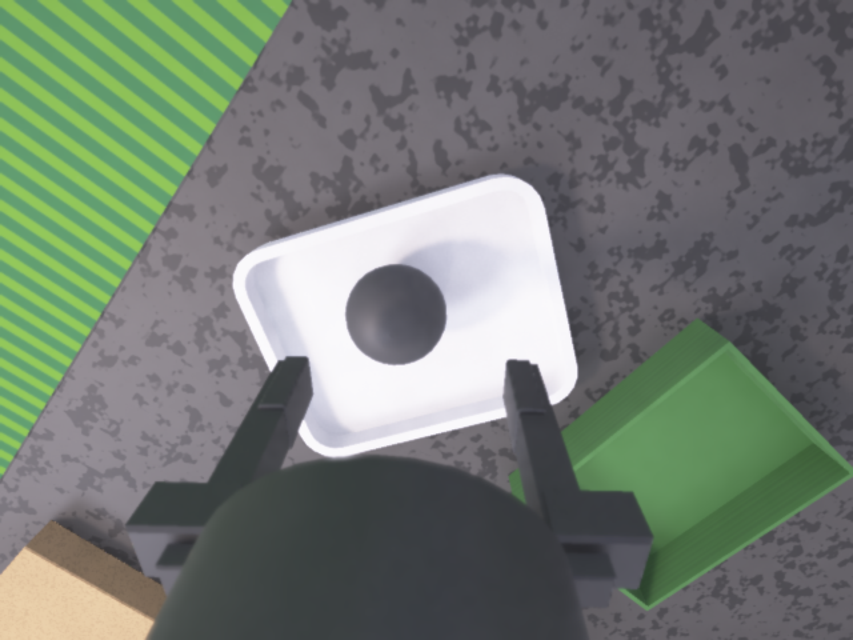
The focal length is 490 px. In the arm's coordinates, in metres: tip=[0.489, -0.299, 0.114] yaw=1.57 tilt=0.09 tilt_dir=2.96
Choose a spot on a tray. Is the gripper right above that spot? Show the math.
Tray: at (477, 284)
Spot straight below the gripper: (410, 342)
Offset right in the picture ≈ 0.029 m
Offset up in the picture ≈ 0.010 m
Picture right, in the arm's axes = (cos(yaw), sin(yaw)) = (cos(1.57), sin(1.57)) = (0.001, 1.000)
Picture up, in the arm's axes = (-sin(yaw), cos(yaw)) = (-1.000, 0.001)
Move = offset right * picture right + offset up * picture up = 0.029 * (0.001, 1.000) + 0.010 * (-1.000, 0.001) = (-0.010, 0.029) m
Target = tip + move = (0.489, -0.299) + (-0.010, 0.029) = (0.479, -0.270) m
Distance to move = sqrt((-0.010)^2 + 0.029^2) = 0.031 m
Lined up (within 0.02 m)? 0.031 >= 0.02, so no
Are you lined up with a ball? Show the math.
Ball: at (396, 315)
Spot straight below the gripper: (410, 342)
Offset right in the picture ≈ -0.005 m
Offset up in the picture ≈ 0.011 m
Picture right, in the arm's axes = (cos(yaw), sin(yaw)) = (cos(1.57), sin(1.57)) = (0.001, 1.000)
Picture up, in the arm's axes = (-sin(yaw), cos(yaw)) = (-1.000, 0.001)
Move = offset right * picture right + offset up * picture up = -0.005 * (0.001, 1.000) + 0.011 * (-1.000, 0.001) = (-0.011, -0.005) m
Target = tip + move = (0.489, -0.299) + (-0.011, -0.005) = (0.478, -0.304) m
Distance to move = sqrt((-0.011)^2 + (-0.005)^2) = 0.012 m
Lined up (within 0.02 m)? 0.012 < 0.02, so yes
